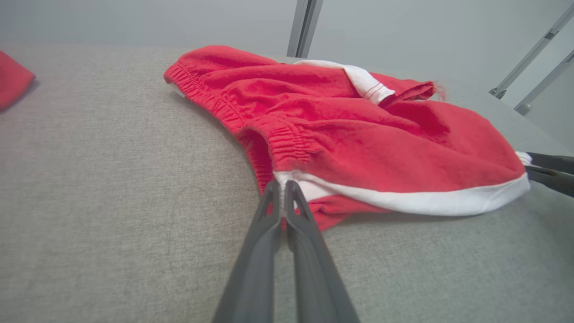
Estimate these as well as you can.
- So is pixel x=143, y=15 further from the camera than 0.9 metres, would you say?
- no
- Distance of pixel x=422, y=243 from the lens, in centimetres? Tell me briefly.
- Measured from the camera, pixel x=422, y=243 is 16.0 centimetres away.
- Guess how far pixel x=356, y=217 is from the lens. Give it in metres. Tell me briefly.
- From the lens, pixel x=356, y=217 is about 0.161 metres away.
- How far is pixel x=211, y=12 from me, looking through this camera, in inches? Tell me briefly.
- The depth of pixel x=211, y=12 is 19.2 inches.
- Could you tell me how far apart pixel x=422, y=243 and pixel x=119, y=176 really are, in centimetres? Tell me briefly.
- The distance separating pixel x=422, y=243 and pixel x=119, y=176 is roughly 21.5 centimetres.
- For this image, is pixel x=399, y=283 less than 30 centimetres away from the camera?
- yes
